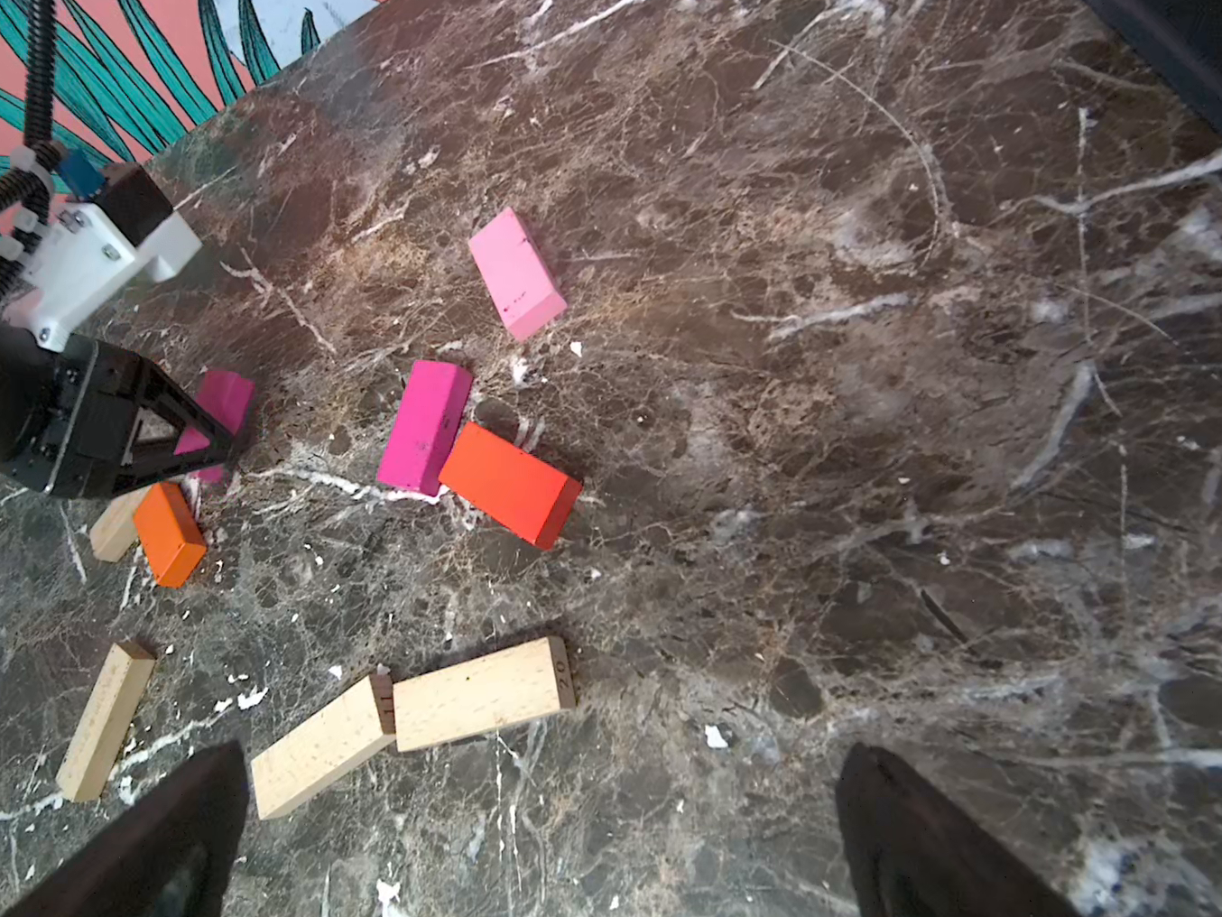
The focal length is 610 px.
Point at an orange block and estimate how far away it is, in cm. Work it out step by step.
Position in the image: (504, 479)
Edges: (490, 516), (527, 453)
Apparent span = √((527 - 490)² + (516 - 453)²) = 73 px
Real span ≈ 2.9 cm
Depth = focal length × real span / apparent span = 610 × 2.9 / 73 = 24.2 cm
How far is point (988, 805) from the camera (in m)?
0.168
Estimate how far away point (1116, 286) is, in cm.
19.0
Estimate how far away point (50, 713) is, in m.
0.391
